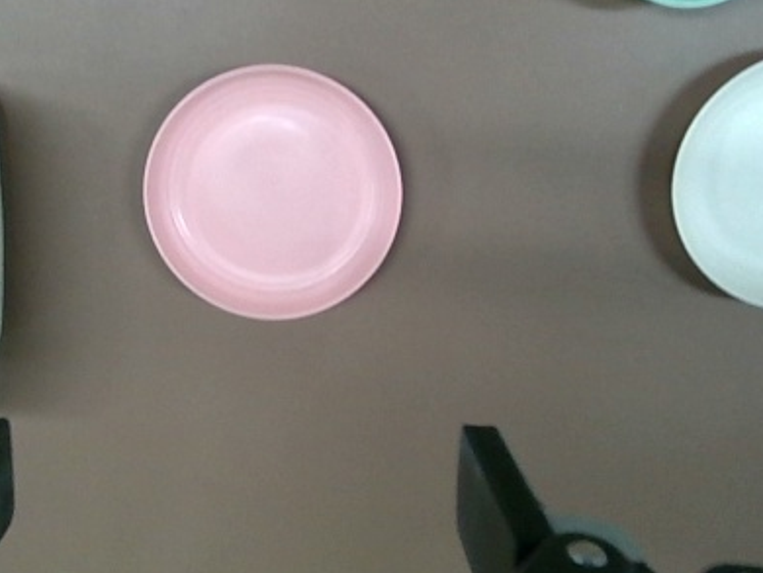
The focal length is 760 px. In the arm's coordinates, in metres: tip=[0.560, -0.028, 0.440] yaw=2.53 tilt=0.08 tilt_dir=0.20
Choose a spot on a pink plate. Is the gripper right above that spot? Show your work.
Pink plate: at (270, 180)
Spot straight below the gripper: (302, 176)
Offset right in the image ≈ -0.025 m
Offset up in the image ≈ -0.003 m
Image right, in the arm's axes = (cos(yaw), sin(yaw)) = (cos(2.53), sin(2.53)) = (-0.819, 0.574)
Image up, in the arm's axes = (-sin(yaw), cos(yaw)) = (-0.574, -0.819)
Move = offset right × image right + offset up × image up = -0.025 × (-0.819, 0.574) + (-0.003) × (-0.574, -0.819) = (0.022, -0.012) m
Goal = tip + move = (0.560, -0.028) + (0.022, -0.012) = (0.582, -0.040) m
Length of the move = √(0.022² + (-0.012)²) = 0.025 m
Lined up (within 0.02 m)? 0.025 ≥ 0.02, so no
